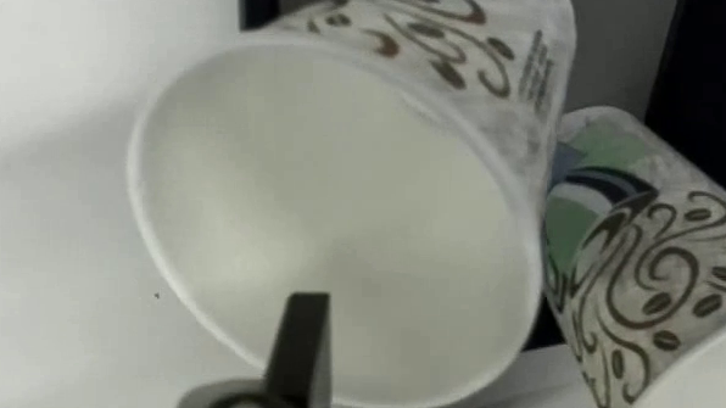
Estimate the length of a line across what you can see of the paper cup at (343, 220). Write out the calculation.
Physical size ≈ 9.5 cm
Edge pixels: (184, 302), (559, 110)
Apparent size = sqrt((559 - 184)^2 + (302 - 110)^2) = 421 px
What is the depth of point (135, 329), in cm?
32.6
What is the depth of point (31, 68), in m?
0.263
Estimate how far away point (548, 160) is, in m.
0.199
